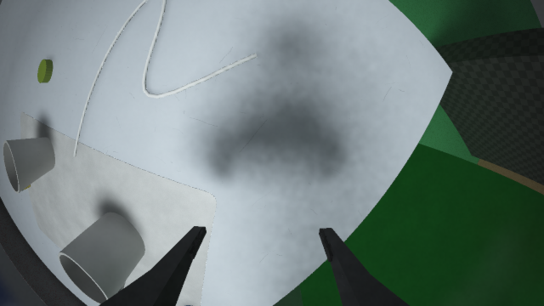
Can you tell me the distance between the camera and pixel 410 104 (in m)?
0.17

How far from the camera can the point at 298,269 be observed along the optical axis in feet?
0.69

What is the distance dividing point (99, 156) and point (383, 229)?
2.054 feet

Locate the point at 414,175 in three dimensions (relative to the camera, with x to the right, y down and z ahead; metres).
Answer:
(0.404, 0.064, 0.464)

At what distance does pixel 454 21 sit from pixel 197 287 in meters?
1.68

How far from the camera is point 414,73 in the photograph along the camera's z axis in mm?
157

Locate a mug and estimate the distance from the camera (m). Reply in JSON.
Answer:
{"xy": [103, 257], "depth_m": 0.131}

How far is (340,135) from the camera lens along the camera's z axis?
6.79 inches

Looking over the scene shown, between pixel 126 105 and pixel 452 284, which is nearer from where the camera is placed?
pixel 126 105

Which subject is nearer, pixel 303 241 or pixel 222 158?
pixel 222 158

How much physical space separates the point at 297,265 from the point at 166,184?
17.2 centimetres

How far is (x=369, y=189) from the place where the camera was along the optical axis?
186 mm

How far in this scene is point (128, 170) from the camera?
0.18 metres

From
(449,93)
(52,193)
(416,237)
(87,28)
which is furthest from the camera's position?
(449,93)

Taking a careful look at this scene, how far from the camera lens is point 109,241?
14.9cm

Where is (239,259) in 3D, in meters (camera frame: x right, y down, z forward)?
(-0.038, 0.122, 0.205)

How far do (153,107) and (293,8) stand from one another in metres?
0.16

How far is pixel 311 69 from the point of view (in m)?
0.16
